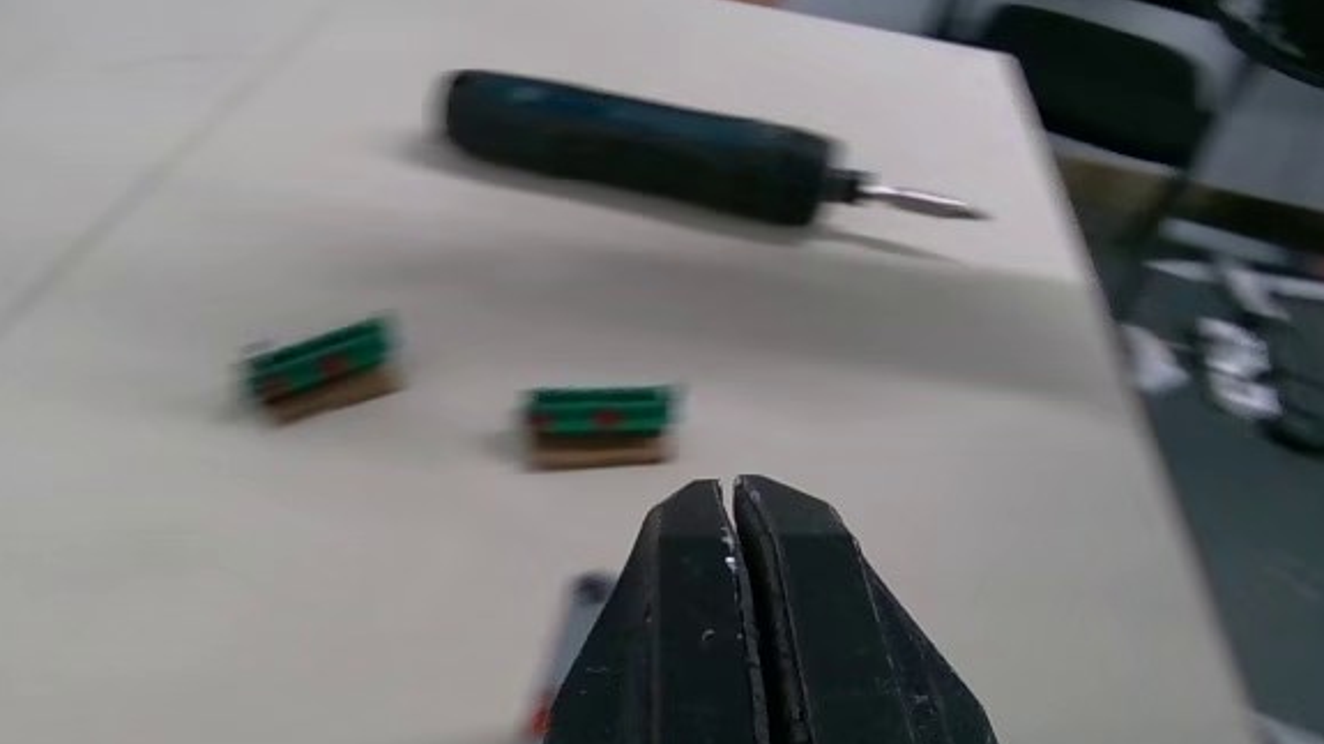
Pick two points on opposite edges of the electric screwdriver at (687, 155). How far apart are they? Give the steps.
Physical size ≈ 24.4 cm
Edges: (444, 107), (982, 215)
Size in the image = √((982 − 444)² + (215 − 107)²) = 549 px
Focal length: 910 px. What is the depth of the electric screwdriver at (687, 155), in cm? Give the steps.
Depth = focal length × physical size / size in the image = 910 × 24.4 / 549 = 40.4 cm
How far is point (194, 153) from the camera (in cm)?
37.2
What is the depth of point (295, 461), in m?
0.261
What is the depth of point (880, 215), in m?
0.408
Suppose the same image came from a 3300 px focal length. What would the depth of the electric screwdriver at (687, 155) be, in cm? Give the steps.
Depth = focal length × physical size / size in the image = 3300 × 24.4 / 549 = 146.7 cm
